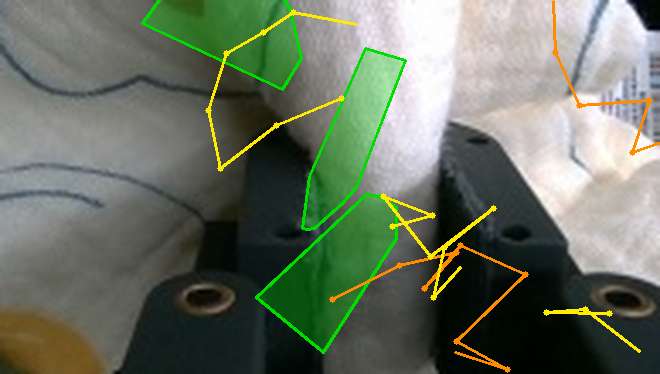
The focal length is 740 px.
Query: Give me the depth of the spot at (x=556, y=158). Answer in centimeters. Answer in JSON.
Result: {"value_cm": 12.6}
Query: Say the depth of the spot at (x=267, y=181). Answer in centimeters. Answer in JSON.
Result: {"value_cm": 8.4}
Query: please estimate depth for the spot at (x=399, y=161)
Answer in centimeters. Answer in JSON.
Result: {"value_cm": 8.7}
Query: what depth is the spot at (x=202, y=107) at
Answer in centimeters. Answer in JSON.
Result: {"value_cm": 9.6}
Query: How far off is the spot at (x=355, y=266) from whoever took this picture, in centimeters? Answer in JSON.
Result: {"value_cm": 9.1}
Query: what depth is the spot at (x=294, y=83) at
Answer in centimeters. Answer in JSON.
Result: {"value_cm": 8.5}
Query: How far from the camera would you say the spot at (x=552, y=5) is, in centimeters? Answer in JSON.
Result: {"value_cm": 10.0}
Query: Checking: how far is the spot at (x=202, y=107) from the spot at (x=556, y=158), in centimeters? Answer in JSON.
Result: {"value_cm": 6.3}
